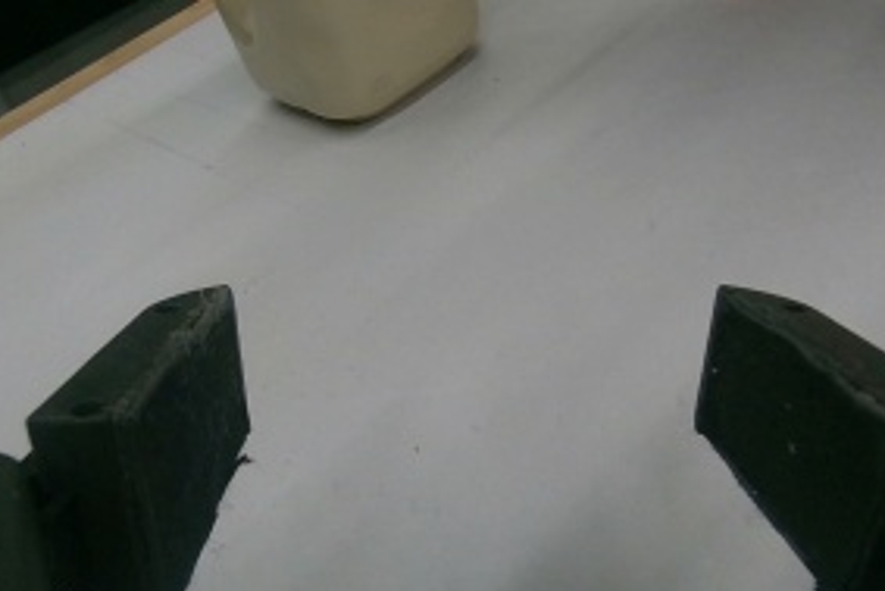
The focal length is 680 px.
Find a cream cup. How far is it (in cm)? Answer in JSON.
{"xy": [351, 51], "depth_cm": 23.7}
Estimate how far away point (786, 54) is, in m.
0.23
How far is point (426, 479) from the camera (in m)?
0.15
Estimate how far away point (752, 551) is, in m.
0.13
